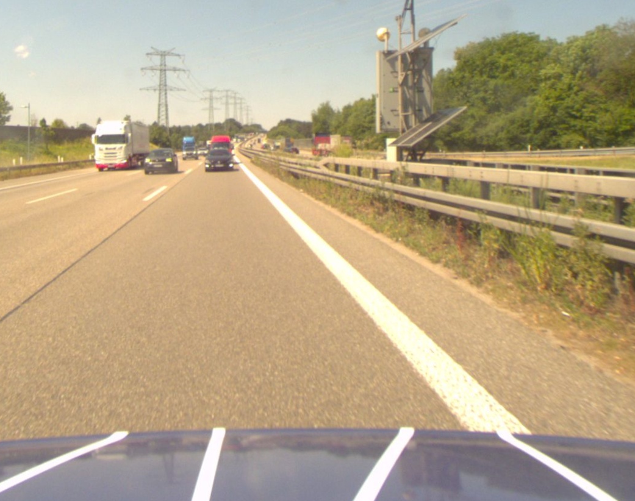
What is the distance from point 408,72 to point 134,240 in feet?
24.7

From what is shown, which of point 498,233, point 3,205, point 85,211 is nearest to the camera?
point 498,233

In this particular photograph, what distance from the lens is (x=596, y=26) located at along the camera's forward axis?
72101mm

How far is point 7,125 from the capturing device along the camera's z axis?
69266mm

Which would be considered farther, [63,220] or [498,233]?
[63,220]

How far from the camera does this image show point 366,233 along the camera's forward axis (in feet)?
35.4

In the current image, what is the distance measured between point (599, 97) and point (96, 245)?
6801 centimetres

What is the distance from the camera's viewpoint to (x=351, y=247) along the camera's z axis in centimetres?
932

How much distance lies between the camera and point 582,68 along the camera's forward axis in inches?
2669

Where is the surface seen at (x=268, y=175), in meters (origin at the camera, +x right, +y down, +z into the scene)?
(-2.78, -4.00, 29.47)

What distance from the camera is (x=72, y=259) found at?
830 cm

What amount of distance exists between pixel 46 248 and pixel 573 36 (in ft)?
258

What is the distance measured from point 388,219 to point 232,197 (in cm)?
747

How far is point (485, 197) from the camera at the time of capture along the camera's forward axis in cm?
865

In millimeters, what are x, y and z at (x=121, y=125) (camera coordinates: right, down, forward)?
(-14920, -9230, 39239)

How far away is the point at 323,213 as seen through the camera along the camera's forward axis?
44.6ft

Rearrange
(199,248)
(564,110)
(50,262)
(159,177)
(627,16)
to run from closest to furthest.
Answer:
(50,262), (199,248), (159,177), (627,16), (564,110)

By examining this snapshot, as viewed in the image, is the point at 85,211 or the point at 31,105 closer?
the point at 85,211

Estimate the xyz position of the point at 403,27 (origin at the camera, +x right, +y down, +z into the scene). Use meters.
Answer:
(2.05, -5.47, 13.51)

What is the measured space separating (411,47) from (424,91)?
1318mm

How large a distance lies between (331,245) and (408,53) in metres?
5.38

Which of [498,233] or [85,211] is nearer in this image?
[498,233]

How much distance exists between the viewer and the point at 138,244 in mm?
9585
